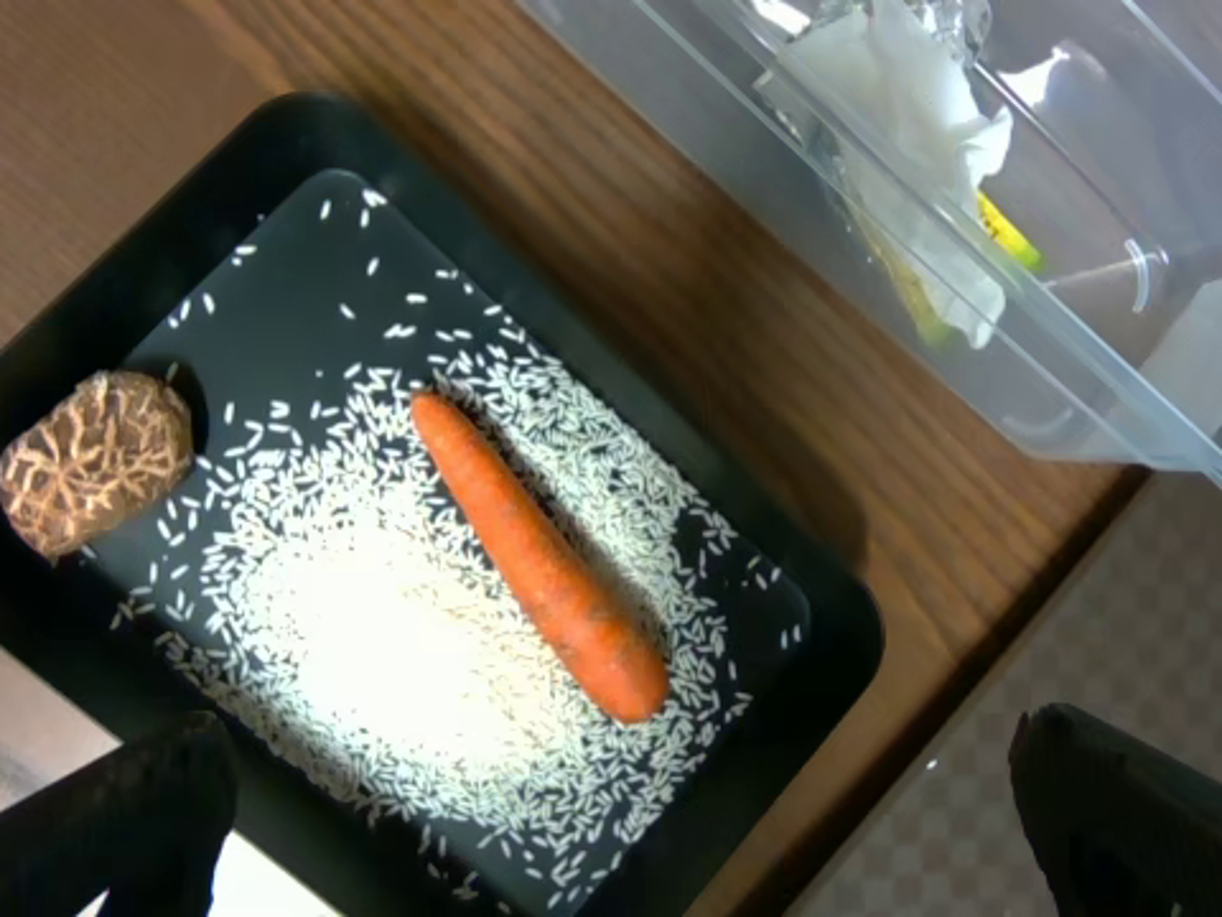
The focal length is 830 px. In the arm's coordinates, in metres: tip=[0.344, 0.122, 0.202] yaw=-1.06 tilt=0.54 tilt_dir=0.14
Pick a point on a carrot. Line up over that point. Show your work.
Carrot: at (579, 615)
Going straight down, the gripper lands at: (501, 580)
Gap right in the image ≈ 0.025 m
Gap up in the image ≈ -0.011 m
Image right, in the arm's axes = (cos(yaw), sin(yaw)) = (cos(-1.06), sin(-1.06)) = (0.489, -0.872)
Image up, in the arm's axes = (-sin(yaw), cos(yaw)) = (0.872, 0.489)
Move = gap right * image right + gap up * image up = 0.025 * (0.489, -0.872) + (-0.011) * (0.872, 0.489) = (0.003, -0.027) m
New position = tip + move = (0.344, 0.122) + (0.003, -0.027) = (0.347, 0.095) m
Distance to move = sqrt(0.003^2 + (-0.027)^2) = 0.027 m
Lined up before the move (within 0.02 m)? 0.027 >= 0.02, so no
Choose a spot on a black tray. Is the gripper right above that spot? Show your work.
Black tray: at (36, 607)
Going straight down, the gripper lands at: (501, 580)
Gap right in the image ≈ -0.149 m
Gap up in the image ≈ -0.008 m
Image right, in the arm's axes = (cos(yaw), sin(yaw)) = (cos(-1.06), sin(-1.06)) = (0.489, -0.872)
Image up, in the arm's axes = (-sin(yaw), cos(yaw)) = (0.872, 0.489)
Move = gap right * image right + gap up * image up = -0.149 * (0.489, -0.872) + (-0.008) * (0.872, 0.489) = (-0.080, 0.126) m
New position = tip + move = (0.344, 0.122) + (-0.080, 0.126) = (0.264, 0.248) m
Distance to move = sqrt((-0.080)^2 + 0.126^2) = 0.149 m
Lined up (within 0.02 m)? 0.149 >= 0.02, so no
